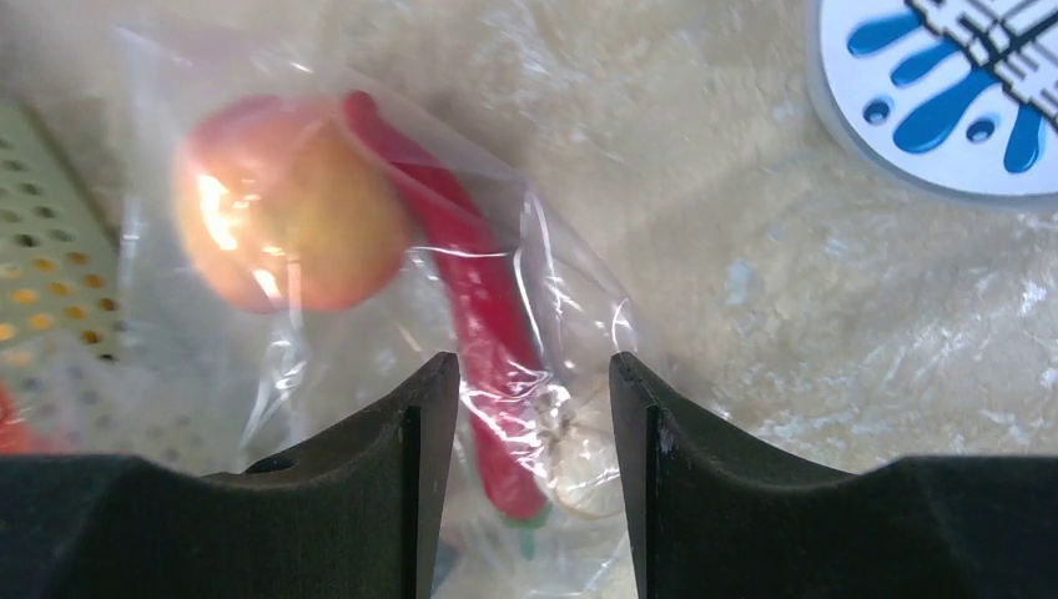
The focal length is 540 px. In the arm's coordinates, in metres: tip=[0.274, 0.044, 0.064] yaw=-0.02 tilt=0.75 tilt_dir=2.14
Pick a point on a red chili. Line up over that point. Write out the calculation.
Red chili: at (500, 365)
Spot straight below the gripper: (599, 315)
Gap right in the picture ~ -0.029 m
Gap up in the picture ~ -0.017 m
Picture right, in the arm's axes = (cos(yaw), sin(yaw)) = (cos(-0.02), sin(-0.02)) = (1.000, -0.020)
Picture up, in the arm's axes = (-sin(yaw), cos(yaw)) = (0.020, 1.000)
Move = gap right * picture right + gap up * picture up = -0.029 * (1.000, -0.020) + (-0.017) * (0.020, 1.000) = (-0.029, -0.016) m
Target = tip + move = (0.274, 0.044) + (-0.029, -0.016) = (0.245, 0.028) m
Length of the move = sqrt((-0.029)**2 + (-0.016)**2) = 0.033 m
Lined up already (within 0.02 m)? 0.033 >= 0.02, so no
